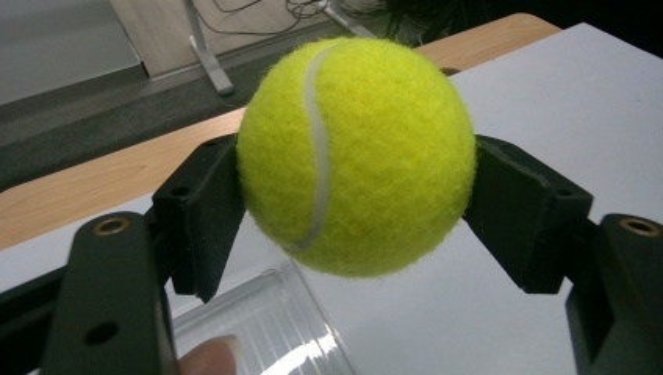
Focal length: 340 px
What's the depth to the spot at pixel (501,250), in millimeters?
90

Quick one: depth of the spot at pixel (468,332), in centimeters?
23.9

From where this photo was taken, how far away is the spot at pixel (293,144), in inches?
3.3

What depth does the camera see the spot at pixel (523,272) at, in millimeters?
83

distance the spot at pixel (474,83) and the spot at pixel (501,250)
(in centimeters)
39.6

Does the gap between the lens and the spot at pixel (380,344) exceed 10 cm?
Yes.

